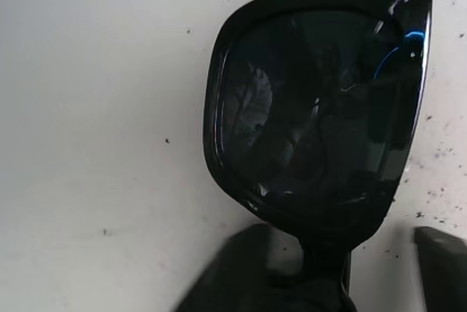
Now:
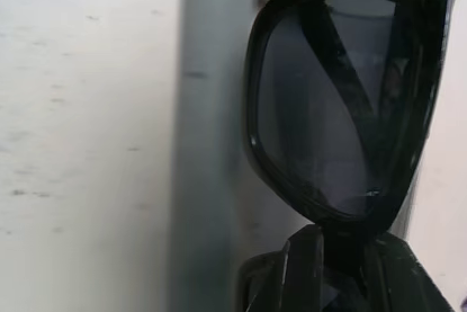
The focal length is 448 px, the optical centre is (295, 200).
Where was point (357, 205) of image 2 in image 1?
moved
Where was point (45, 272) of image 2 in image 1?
hidden
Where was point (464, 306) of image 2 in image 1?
out of view
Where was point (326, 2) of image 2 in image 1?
moved
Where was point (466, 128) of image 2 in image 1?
out of view
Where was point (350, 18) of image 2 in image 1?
moved
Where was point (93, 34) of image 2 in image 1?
out of view
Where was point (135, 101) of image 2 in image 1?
out of view
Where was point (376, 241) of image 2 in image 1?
on the gripper
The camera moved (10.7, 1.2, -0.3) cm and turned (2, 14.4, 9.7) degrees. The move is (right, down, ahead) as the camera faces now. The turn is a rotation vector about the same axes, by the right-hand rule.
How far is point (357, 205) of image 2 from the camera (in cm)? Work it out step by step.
Same point in image 1: it moved, so can't triangulate
Depth by eye ≈ 11.9 cm
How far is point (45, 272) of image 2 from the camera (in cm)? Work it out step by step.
Same point in image 1: hidden, so can't triangulate
Depth by eye ≈ 16.6 cm
